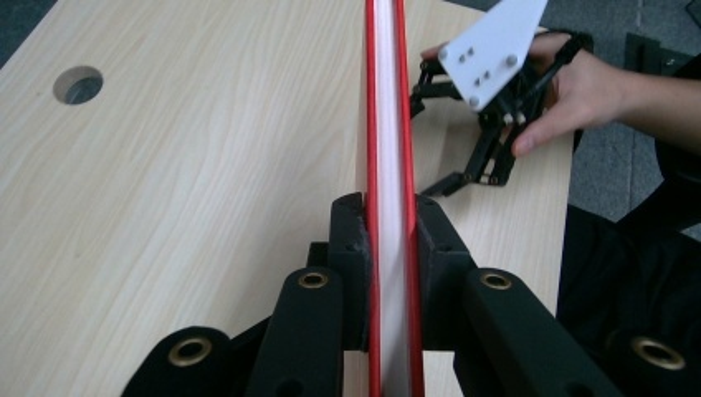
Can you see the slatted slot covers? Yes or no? No
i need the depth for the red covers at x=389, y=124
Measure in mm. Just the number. 99
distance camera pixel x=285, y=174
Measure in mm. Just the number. 350
